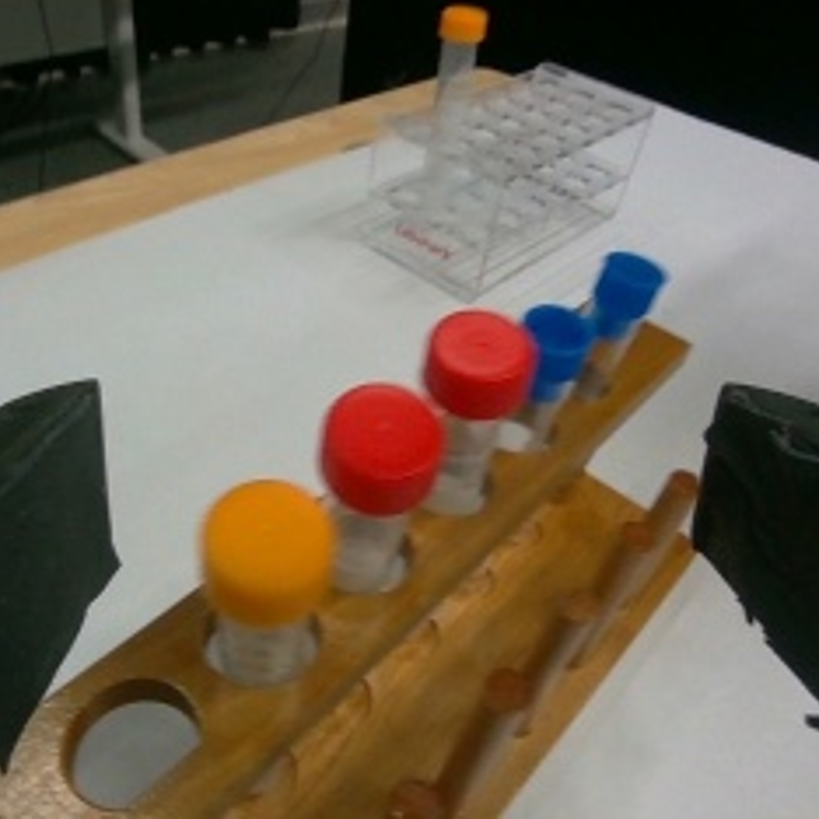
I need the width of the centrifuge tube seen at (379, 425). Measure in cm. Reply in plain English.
I'd put it at 1.7 centimetres.
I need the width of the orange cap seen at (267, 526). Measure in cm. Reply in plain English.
I'd put it at 1.9 centimetres.
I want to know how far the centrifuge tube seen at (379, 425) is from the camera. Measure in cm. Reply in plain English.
It's about 12.9 centimetres away.
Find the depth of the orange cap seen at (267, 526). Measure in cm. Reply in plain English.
Close to 11.8 centimetres.
